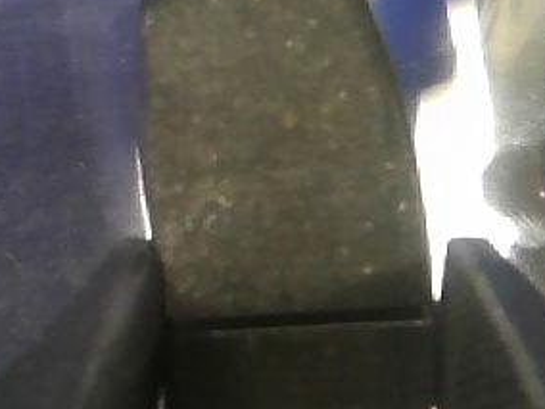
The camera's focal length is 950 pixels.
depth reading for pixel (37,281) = 0.371 m
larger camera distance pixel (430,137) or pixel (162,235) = pixel (430,137)
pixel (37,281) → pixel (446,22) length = 0.282 m
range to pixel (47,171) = 0.406 m
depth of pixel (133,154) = 0.420 m
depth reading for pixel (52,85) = 0.440 m
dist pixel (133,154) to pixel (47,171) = 0.038 m
